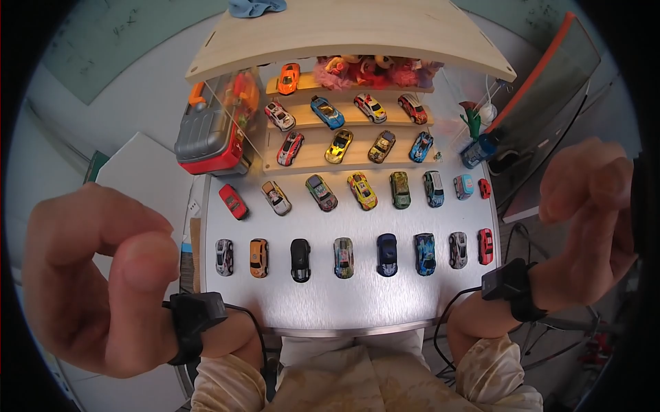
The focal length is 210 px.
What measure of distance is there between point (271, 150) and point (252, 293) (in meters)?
0.261

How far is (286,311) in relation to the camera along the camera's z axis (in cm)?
31.8

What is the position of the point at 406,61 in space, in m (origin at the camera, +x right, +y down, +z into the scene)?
(0.131, -0.238, 0.272)

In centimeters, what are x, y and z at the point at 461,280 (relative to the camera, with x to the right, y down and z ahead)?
(24.7, 14.0, 31.2)

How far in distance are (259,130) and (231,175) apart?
0.104m

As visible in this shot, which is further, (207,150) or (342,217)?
(342,217)

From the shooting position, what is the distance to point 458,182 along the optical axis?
1.098ft

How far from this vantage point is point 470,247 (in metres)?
0.324

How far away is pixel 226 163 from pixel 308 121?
0.500ft

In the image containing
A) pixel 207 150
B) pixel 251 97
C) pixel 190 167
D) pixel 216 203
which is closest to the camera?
pixel 207 150

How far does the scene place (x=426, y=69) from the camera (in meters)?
0.258

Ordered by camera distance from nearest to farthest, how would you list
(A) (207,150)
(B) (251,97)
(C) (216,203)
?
(A) (207,150) → (B) (251,97) → (C) (216,203)

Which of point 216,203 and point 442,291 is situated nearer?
point 442,291

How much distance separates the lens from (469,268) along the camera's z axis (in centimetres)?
31.6

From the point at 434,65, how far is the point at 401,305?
1.284 ft

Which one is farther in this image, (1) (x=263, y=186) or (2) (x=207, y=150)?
(1) (x=263, y=186)

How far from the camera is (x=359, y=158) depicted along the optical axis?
360 millimetres

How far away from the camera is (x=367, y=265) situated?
0.332 m

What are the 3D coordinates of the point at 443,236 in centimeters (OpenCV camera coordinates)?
(20.6, 5.6, 33.2)

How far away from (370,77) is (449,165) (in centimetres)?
22.6

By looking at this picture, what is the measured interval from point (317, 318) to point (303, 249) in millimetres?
120

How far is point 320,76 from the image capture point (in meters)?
0.289

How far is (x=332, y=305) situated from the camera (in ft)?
1.046
